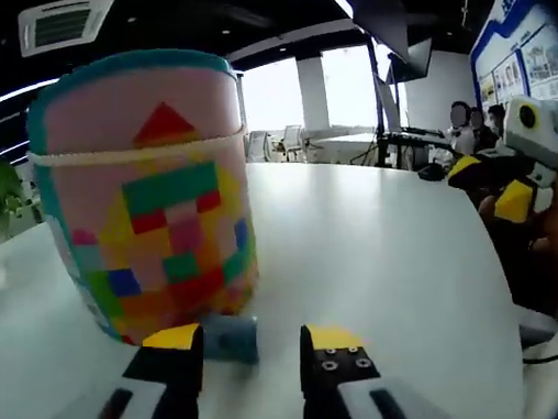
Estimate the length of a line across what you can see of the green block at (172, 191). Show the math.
Real size ≈ 1.9 cm
Edge pixels: (166, 172), (176, 204)
Apparent size = √((176 - 166)² + (204 - 172)²) = 34 px
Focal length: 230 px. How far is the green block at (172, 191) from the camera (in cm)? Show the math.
Depth = focal length × real size / apparent size = 230 × 1.9 / 34 = 12.9 cm
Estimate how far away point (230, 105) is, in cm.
14.9
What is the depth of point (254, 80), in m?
4.74
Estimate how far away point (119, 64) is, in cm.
8.8
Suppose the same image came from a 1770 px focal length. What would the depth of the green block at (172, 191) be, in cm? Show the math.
Depth = focal length × real size / apparent size = 1770 × 1.9 / 34 = 98.9 cm
